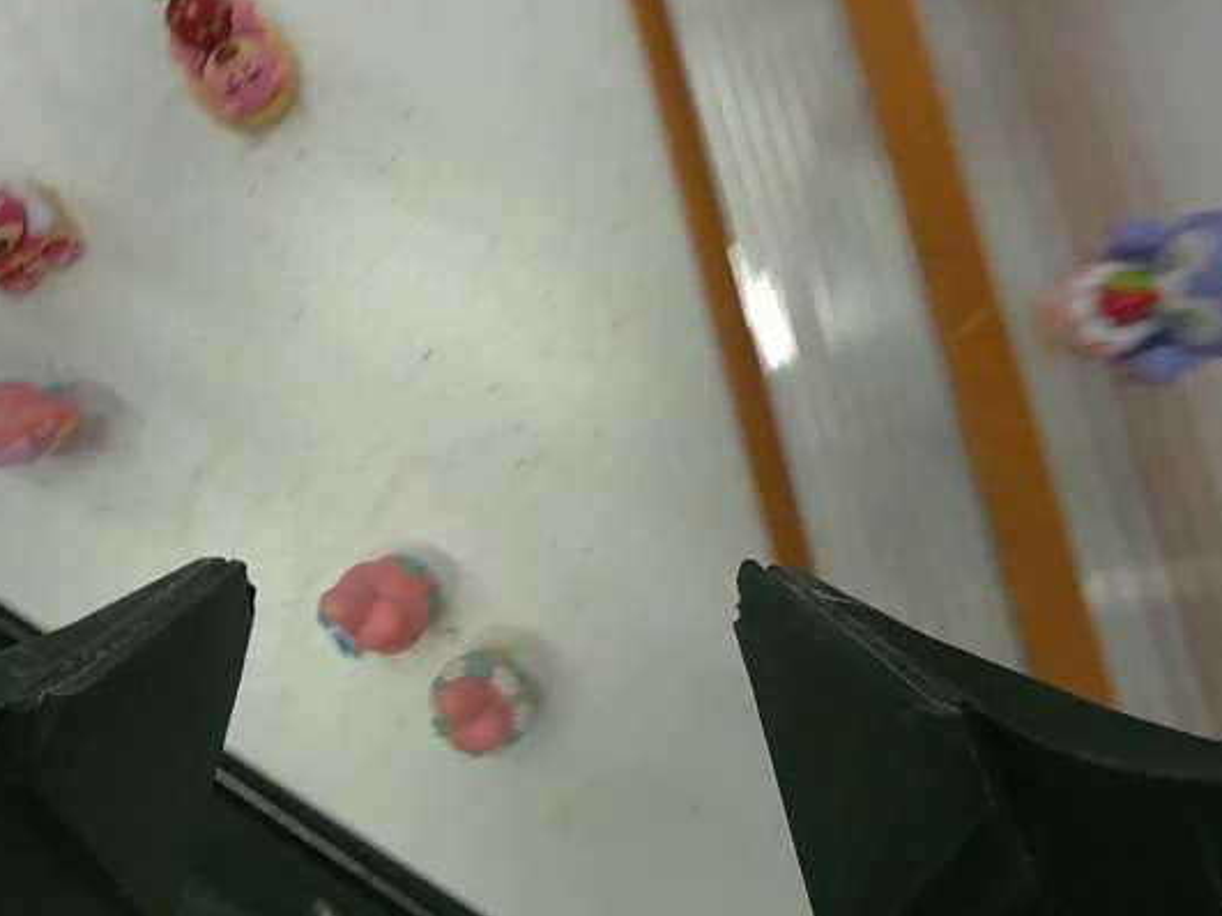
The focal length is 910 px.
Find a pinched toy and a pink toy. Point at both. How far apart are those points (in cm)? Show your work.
Pinched toy: pixel (233, 51), depth ≈ 42.4 cm
Pink toy: pixel (12, 420), depth ≈ 40.6 cm
Difference in the image plane ≈ 19.8 cm
Depth difference = 42.4 - 40.6 = 1.8 cm
Distance = √(difference in the image plane² + depth difference²) = √(19.8² + 1.8²) = 19.9 cm
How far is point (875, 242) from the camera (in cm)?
41.8
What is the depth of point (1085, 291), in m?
0.244
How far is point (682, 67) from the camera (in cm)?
42.1
